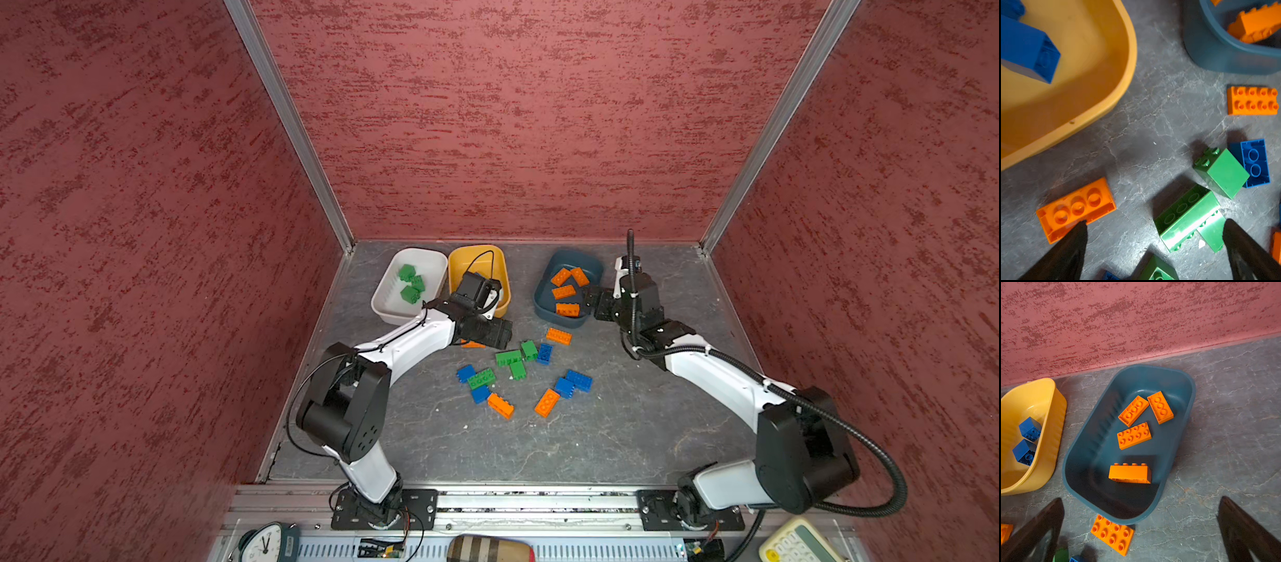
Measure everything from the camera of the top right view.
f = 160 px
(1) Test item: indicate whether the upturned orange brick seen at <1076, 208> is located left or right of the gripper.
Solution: Left.
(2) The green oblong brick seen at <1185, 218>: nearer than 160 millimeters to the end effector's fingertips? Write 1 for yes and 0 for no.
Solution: 1
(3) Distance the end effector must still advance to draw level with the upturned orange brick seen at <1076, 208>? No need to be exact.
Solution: Still 5 centimeters.
